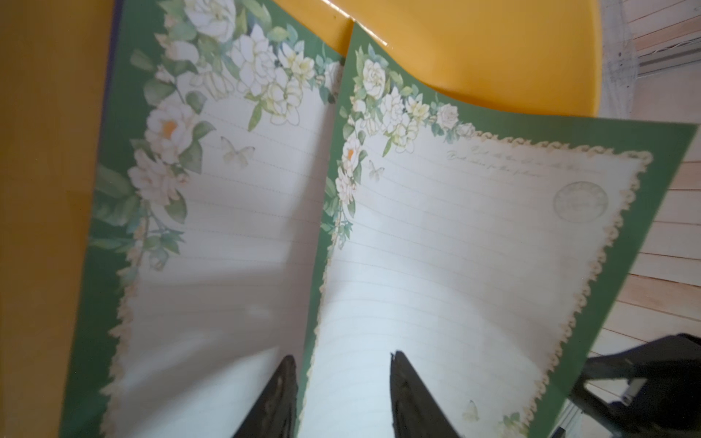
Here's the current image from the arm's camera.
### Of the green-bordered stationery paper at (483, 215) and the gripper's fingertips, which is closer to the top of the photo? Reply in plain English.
The green-bordered stationery paper at (483, 215) is closer to the top edge than the gripper's fingertips.

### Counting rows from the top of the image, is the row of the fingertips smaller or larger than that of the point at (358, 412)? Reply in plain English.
The row number is smaller for the fingertips.

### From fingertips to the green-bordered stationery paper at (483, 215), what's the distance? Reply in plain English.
Straight-line range from the fingertips to the green-bordered stationery paper at (483, 215): 100 millimetres.

